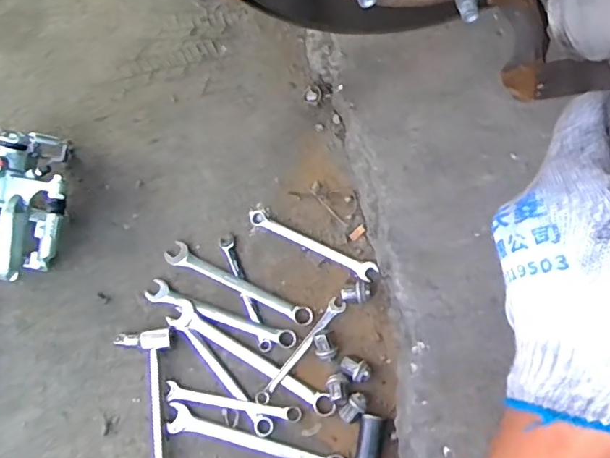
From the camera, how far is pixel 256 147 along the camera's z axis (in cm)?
73.4

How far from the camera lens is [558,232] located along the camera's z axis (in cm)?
21.2

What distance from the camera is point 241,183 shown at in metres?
0.72

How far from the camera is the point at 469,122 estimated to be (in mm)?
660

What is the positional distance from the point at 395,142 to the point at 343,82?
11.3 centimetres

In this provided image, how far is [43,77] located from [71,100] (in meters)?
0.06

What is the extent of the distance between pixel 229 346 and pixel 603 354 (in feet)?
1.67

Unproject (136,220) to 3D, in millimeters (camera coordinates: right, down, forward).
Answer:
(-221, -11, 700)

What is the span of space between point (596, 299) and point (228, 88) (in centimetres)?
63.2

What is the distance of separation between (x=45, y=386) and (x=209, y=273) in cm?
25.0

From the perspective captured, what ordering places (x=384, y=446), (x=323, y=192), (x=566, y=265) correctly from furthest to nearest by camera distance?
(x=323, y=192), (x=384, y=446), (x=566, y=265)

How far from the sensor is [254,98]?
751mm

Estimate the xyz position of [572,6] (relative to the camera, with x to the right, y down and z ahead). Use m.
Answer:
(0.139, -0.115, 0.280)

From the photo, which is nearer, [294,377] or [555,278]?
[555,278]

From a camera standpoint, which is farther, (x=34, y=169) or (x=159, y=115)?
(x=159, y=115)

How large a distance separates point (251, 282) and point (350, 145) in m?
0.22

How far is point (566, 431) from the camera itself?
0.22 m

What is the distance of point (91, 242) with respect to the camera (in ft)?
2.24

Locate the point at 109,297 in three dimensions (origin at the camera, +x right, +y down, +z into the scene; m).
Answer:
(-0.246, 0.086, 0.672)

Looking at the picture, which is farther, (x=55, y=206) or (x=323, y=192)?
(x=323, y=192)

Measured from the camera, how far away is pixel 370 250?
0.68 metres

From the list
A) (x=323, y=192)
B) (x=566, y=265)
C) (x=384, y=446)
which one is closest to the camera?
(x=566, y=265)

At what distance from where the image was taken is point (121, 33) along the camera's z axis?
0.78m
